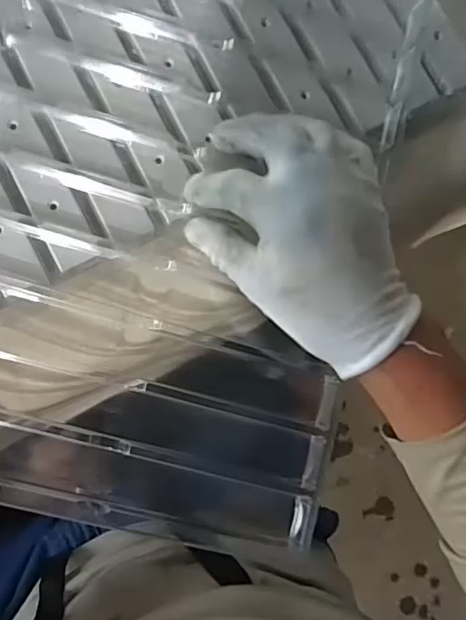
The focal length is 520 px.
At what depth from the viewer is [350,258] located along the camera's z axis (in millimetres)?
293

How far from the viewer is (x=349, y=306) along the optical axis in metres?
0.295

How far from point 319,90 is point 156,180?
0.135 m

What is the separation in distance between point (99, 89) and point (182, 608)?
0.360 metres

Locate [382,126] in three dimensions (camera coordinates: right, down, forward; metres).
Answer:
(0.097, -0.127, 0.394)

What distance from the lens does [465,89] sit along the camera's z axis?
16.79 inches

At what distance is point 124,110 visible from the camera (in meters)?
0.350

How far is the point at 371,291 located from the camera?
29.9 cm

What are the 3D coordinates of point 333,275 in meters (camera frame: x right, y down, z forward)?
(0.048, -0.018, 0.291)

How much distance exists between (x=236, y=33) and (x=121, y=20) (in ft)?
0.265

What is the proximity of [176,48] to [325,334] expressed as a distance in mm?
222

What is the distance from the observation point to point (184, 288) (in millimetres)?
365

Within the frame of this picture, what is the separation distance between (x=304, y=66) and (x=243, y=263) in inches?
6.60

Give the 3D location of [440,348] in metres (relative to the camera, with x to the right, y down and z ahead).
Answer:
(0.109, 0.022, 0.313)

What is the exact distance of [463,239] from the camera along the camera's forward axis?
1.203 metres

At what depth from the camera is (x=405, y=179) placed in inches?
17.45

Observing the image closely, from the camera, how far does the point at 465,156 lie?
0.442 metres
